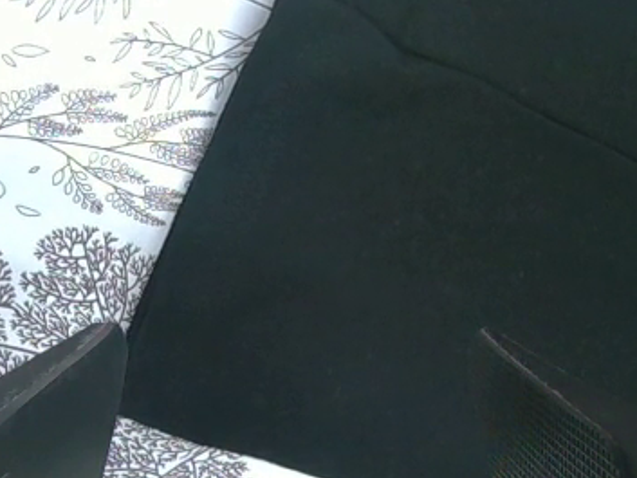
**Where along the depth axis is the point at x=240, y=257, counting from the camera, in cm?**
Its depth is about 21.1 cm.

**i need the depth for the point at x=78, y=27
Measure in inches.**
It's about 7.7 in away.

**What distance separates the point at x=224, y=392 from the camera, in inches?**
It's about 8.4 in away.

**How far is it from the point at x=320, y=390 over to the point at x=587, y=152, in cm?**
Roughly 11.5 cm.

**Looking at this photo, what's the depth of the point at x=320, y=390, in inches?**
It's about 8.7 in away.

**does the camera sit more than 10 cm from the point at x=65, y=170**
Yes.

